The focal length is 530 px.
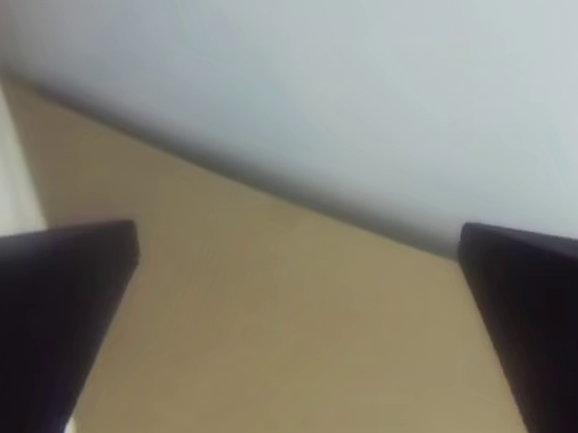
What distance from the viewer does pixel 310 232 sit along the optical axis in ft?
1.910

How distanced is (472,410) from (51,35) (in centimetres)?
86.9

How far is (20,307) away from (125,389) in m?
0.384

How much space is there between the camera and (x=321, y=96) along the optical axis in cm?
64.9

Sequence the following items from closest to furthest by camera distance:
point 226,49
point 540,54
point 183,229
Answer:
1. point 540,54
2. point 183,229
3. point 226,49

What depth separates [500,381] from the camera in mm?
438

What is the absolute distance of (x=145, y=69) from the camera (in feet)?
2.507

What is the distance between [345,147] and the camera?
67.6 cm

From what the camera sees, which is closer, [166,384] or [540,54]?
[166,384]

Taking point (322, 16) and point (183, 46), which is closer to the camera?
point (322, 16)

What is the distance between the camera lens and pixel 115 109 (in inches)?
33.58

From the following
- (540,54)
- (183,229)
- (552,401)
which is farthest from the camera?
(183,229)

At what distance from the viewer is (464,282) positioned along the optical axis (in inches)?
20.89

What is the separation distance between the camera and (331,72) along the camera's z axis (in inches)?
24.43

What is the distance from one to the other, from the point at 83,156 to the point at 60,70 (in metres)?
0.321

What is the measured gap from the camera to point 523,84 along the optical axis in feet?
1.697

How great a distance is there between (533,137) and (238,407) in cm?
42.2

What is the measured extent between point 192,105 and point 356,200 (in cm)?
27.8

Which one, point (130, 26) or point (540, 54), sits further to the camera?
point (130, 26)

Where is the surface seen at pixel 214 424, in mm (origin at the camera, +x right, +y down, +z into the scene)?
(-60, 171, 400)

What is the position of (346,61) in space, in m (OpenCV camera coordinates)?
(0.069, -0.183, 0.602)

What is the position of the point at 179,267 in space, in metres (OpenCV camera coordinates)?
(-0.111, 0.055, 0.529)

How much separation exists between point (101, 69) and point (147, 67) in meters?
0.113
